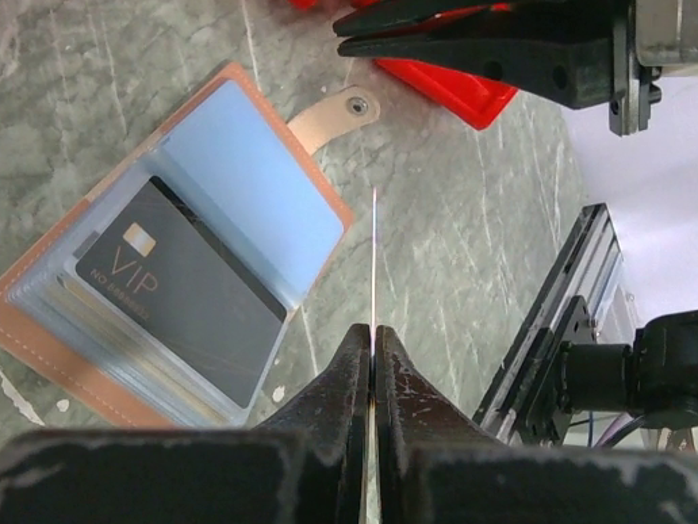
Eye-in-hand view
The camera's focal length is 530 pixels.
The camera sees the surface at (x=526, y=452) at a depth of 1.3 inches.
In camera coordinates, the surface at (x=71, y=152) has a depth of 7.9 inches.
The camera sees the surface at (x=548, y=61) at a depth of 6.8 inches.
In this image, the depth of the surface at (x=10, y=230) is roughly 7.3 inches.
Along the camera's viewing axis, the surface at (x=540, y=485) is 1.2 inches out.
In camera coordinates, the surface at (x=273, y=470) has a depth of 1.4 inches.
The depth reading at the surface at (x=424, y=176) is 14.7 inches.
